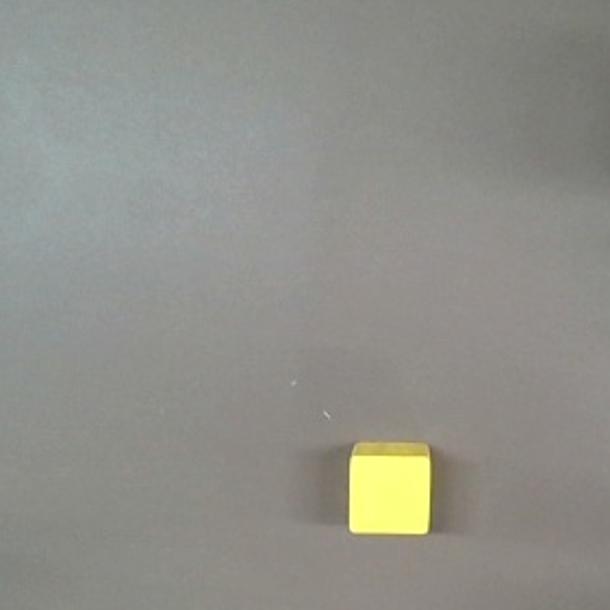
Please work out how wide the yellow block at (391, 472) is. [m] Digits only.

0.050

Range to the yellow block at (391, 472) in m? Digits only.

0.518

